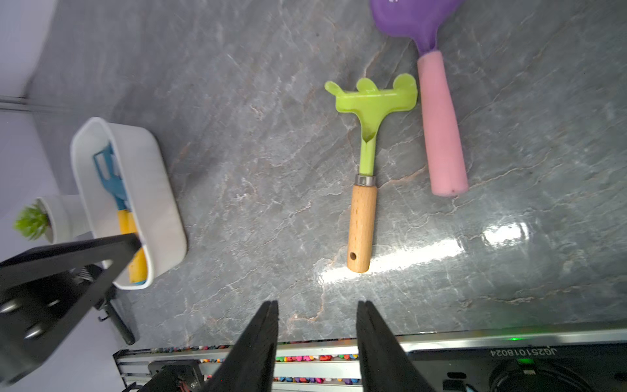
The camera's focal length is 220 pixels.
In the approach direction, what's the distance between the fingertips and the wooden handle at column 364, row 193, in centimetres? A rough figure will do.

12 cm

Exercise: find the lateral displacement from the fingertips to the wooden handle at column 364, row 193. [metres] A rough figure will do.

0.04 m to the right

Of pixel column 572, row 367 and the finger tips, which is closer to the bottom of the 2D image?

pixel column 572, row 367

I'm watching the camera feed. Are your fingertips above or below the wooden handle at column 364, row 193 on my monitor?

below

